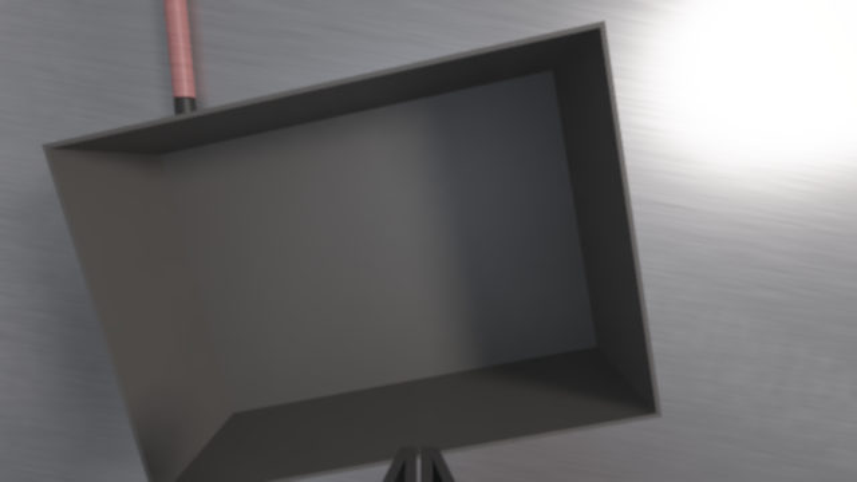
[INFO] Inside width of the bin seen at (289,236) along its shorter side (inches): 7 inches
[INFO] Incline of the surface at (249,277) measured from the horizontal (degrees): 0°
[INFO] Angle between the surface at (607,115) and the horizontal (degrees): 89°
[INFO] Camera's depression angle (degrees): 81°
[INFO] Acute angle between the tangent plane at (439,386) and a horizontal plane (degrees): 90°
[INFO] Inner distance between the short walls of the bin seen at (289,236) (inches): 9 inches
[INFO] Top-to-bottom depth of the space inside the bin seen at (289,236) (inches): 3 inches
